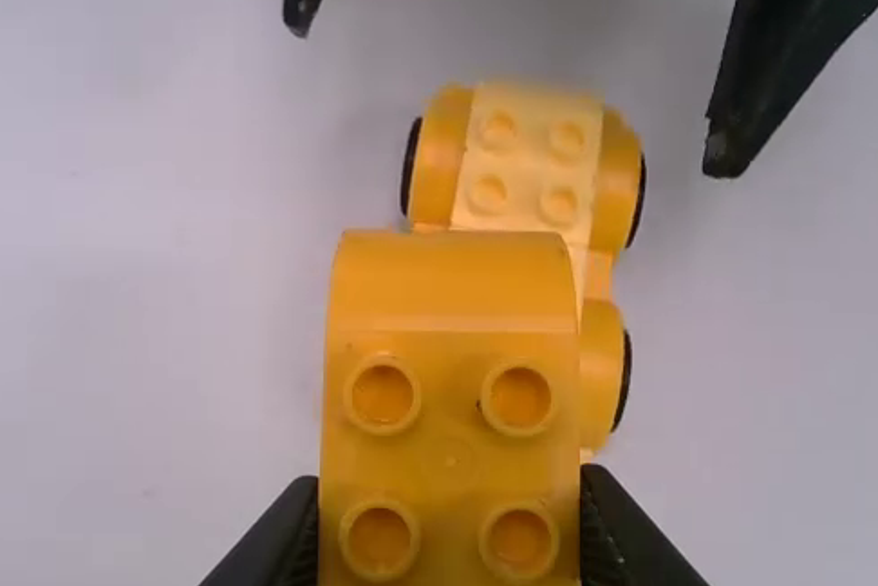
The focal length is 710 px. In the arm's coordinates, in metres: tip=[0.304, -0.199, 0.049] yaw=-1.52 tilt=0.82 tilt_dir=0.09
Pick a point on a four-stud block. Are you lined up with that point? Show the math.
Four-stud block: at (450, 447)
Spot straight below the gripper: (450, 510)
Error right in the picture ≈ 0.001 m
Error up in the picture ≈ 0.007 m
Picture right, in the arm's axes = (cos(yaw), sin(yaw)) = (cos(-1.52), sin(-1.52)) = (0.051, -0.999)
Picture up, in the arm's axes = (-sin(yaw), cos(yaw)) = (0.999, 0.051)
Move = error right × picture right + error up × picture up = 0.001 × (0.051, -0.999) + 0.007 × (0.999, 0.051) = (0.007, -0.001) m
New position = tip + move = (0.304, -0.199) + (0.007, -0.001) = (0.311, -0.200) m
Distance to move = √(0.007² + (-0.001)²) = 0.007 m
Lined up (within 0.02 m)? 0.007 < 0.02, so yes
